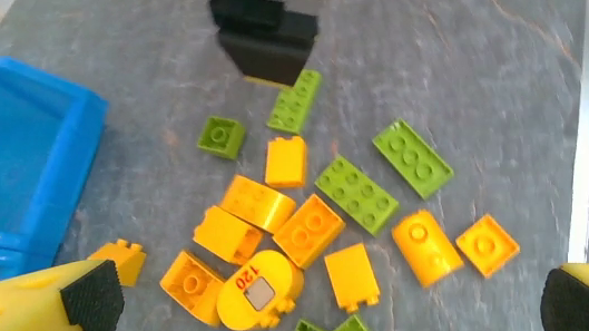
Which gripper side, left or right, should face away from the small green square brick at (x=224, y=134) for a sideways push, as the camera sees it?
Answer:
right
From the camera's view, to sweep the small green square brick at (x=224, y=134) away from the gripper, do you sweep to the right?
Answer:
no
